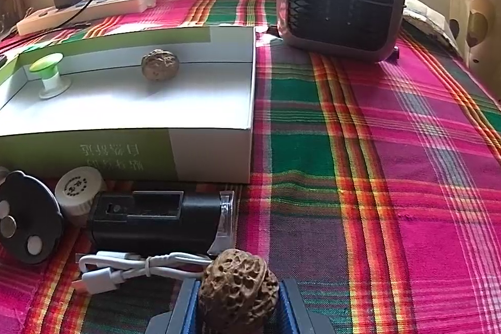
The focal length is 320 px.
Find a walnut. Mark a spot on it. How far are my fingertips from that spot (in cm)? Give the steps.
Where the fingertips would meet: pixel (238, 296), depth: about 12.9 cm
Walnut: pixel (238, 291), depth: about 10.5 cm
Forward = object depth - fingertip depth = 10.5 - 12.9 = -2.4 cm
Right of the fingertips: about 0.0 cm
Down from the fingertips: about -0.9 cm
Distance = sqrt(forward^2 + right^2 + down^2) = sqrt((-2.4)^2 + 0.0^2 + (-0.9)^2) = 2.6 cm
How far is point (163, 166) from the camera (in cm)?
15.9
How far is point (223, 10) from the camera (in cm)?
38.3
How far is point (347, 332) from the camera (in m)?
0.117
